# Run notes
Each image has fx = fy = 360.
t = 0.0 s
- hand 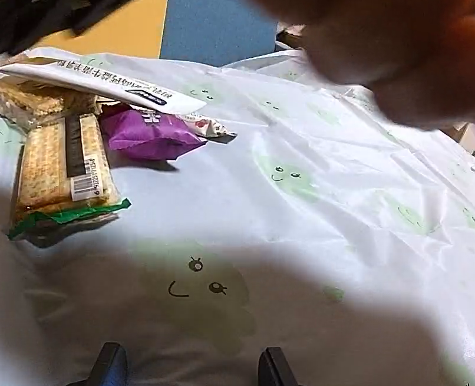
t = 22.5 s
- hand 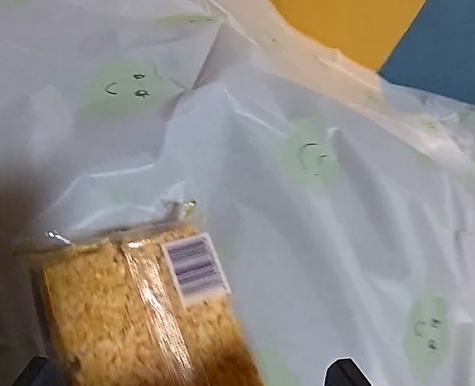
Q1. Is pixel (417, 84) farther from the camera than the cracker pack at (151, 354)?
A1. yes

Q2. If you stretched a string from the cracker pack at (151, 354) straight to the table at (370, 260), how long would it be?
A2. 14.0 cm

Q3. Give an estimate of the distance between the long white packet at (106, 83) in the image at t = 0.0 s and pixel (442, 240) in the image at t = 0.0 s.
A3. 29.2 cm

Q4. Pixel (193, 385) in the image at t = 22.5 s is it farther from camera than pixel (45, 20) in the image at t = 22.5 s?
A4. no

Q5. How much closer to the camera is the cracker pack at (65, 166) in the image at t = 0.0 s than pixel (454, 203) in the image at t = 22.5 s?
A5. 10.5 cm

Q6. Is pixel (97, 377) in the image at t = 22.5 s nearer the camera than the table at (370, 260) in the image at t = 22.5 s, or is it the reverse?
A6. pixel (97, 377) in the image at t = 22.5 s

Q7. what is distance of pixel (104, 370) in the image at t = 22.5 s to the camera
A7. 10.8 cm

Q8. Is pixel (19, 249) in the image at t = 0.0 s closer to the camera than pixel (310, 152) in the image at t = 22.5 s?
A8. yes

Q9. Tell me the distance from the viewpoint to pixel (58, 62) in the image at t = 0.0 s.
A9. 24.6 cm

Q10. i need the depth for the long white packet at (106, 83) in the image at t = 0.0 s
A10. 23.3 cm

